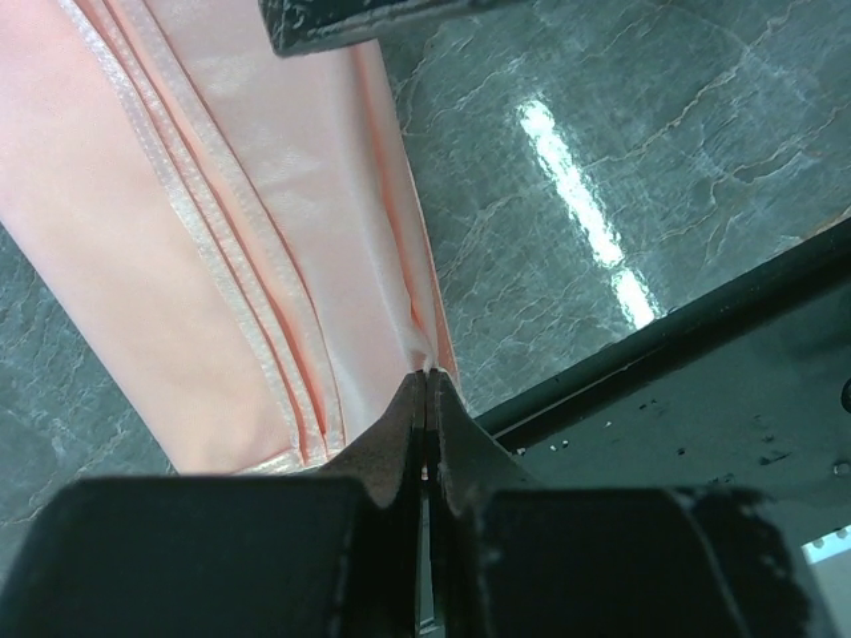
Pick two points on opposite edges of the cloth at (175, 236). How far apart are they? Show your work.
Real size ≈ 15.8 cm
Opposite edges: (13, 236), (426, 236)
Size in pixels = 426 - 13 = 413 px
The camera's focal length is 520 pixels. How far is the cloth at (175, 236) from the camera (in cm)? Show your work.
Distance = focal length × real size / size in pixels = 520 × 15.8 / 413 = 19.9 cm
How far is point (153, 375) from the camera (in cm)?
21.6
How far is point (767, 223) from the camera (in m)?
0.20
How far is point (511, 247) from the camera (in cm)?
20.2
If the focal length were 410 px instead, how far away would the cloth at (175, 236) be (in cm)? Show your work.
Distance = focal length × real size / size in pixels = 410 × 15.8 / 413 = 15.7 cm
